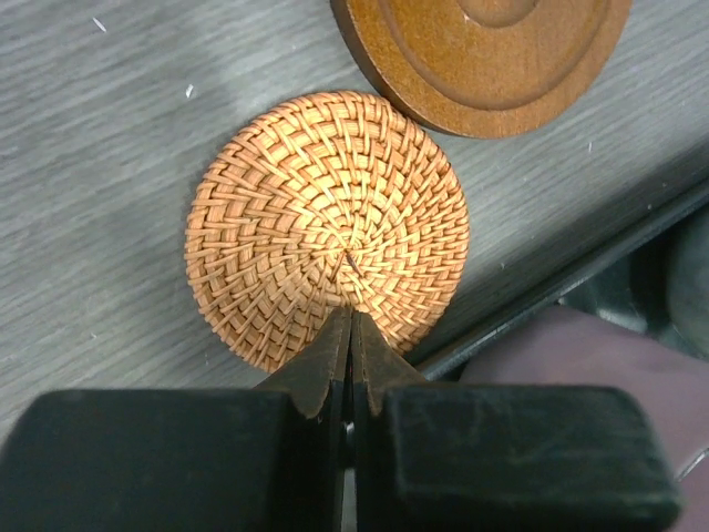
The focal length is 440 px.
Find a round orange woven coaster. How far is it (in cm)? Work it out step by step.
Position in the image: (330, 205)
Opposite edges: (185, 247), (466, 209)
Span in pixels = √((466 - 185)² + (247 - 209)²) = 284 px
Physical span ≈ 9.5 cm
Depth = focal length · physical span / span in pixels = 440 · 9.5 / 284 = 14.7 cm
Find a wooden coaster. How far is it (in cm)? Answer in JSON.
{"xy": [485, 69], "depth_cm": 13.8}
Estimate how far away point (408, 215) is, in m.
0.15
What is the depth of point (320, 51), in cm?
12.8
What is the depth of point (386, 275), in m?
0.15
